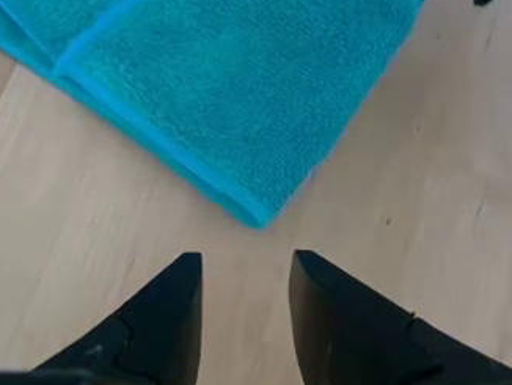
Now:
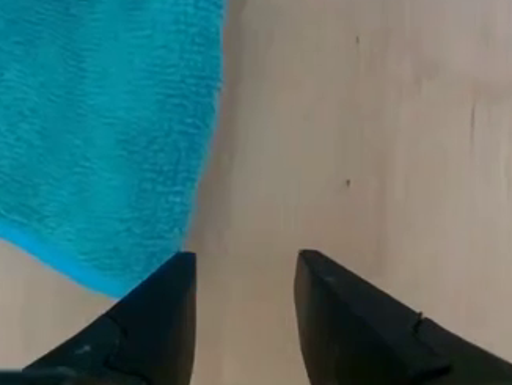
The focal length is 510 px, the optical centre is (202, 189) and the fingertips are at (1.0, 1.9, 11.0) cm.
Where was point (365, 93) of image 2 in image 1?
[414, 165]
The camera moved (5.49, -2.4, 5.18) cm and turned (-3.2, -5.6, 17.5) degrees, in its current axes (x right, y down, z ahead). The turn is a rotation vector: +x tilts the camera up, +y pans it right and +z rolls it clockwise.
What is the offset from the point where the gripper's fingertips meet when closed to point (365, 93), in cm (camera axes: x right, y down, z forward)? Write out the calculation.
In image 1: (414, 165)
Lens distortion: small
Without the rotation = (414, 165) rotated by (3.2, 5.6, -17.5) degrees = (454, 61)
Parallax in x = 454 − 365 = 89 px
Pixels from centre = 454 − 202 = 252 px
Depth = (focal length × move right − pixels from centre × move ahead) / parallax = (510 × 5.49 − 252 × 5.18) / 89 = (2799.9 − 1305.36) / 89 = 1494.54 / 89 = 16.8 cm
Right of the camera = (x − centre x) × depth / focal length = (365 − 202) × 16.8 / 510 = 5.4 cm
Down from the camera = (y − centre y) × depth / focal length = (93 − 189) × 16.8 / 510 = -3.2 cm
From the fingertips = (right, down, depth) − fingertips = (5.4, -3.2, 16.8) − (1.0, 1.9, 11.0) = (4.4, -5.1, 5.8) cm
Is that point where the fingertips would close? no
